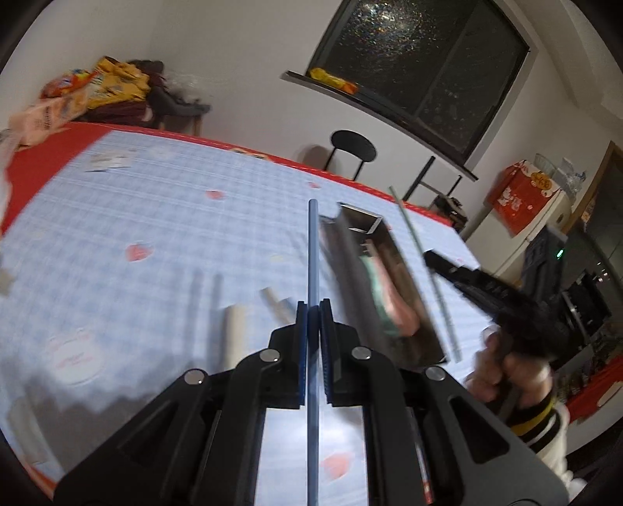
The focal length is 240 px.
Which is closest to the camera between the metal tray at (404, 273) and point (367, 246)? metal tray at (404, 273)
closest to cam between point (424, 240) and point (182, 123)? point (424, 240)
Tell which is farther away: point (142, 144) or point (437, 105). point (437, 105)
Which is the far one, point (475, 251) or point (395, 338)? point (475, 251)
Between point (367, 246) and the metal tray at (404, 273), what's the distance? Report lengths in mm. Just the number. 92
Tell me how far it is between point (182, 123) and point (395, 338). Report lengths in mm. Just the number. 1200
